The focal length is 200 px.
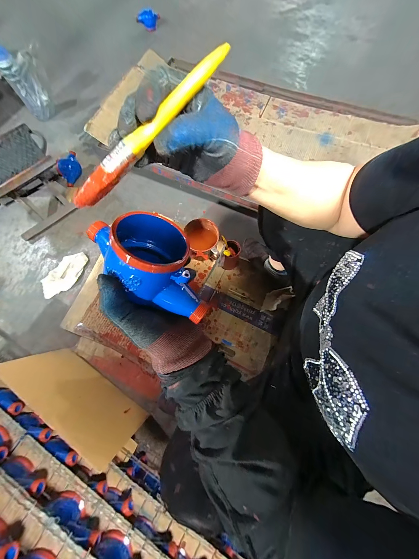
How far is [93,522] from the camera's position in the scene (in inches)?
14.67

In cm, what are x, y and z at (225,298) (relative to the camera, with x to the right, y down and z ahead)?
(6.2, 7.3, 78.3)

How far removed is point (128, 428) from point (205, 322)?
1.286 feet

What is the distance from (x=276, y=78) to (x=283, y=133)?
27.70 inches

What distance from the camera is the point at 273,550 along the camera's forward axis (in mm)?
180

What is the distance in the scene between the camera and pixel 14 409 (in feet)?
1.558

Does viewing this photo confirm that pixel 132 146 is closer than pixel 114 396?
Yes

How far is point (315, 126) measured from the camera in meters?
0.945

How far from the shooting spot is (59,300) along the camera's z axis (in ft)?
2.698

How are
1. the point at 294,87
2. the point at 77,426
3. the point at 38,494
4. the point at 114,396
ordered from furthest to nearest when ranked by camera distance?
1. the point at 294,87
2. the point at 114,396
3. the point at 77,426
4. the point at 38,494

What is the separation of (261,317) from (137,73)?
4.179 feet

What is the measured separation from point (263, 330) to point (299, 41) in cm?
199.4

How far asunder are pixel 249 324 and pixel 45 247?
952mm

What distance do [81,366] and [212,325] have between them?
18.51 inches

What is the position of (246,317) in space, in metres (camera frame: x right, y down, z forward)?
(0.139, 0.143, 0.767)

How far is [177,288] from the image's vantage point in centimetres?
22.9

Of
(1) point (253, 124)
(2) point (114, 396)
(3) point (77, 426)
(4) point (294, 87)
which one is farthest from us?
(4) point (294, 87)

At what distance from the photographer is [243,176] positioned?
0.241 m

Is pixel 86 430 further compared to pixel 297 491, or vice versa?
pixel 86 430

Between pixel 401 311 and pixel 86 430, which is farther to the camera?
pixel 86 430

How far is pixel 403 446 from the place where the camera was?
0.135 metres

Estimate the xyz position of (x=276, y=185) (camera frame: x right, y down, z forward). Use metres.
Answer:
(0.089, -0.125, 0.269)

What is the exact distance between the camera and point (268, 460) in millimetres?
199
